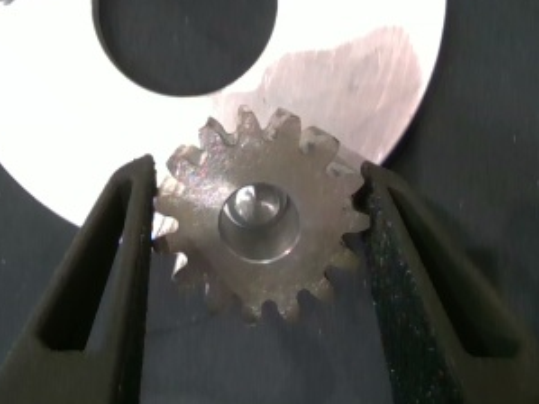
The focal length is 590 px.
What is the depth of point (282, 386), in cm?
18.0
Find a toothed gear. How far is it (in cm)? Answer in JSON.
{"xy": [260, 215], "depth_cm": 11.5}
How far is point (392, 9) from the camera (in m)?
0.152
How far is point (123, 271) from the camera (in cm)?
8.9
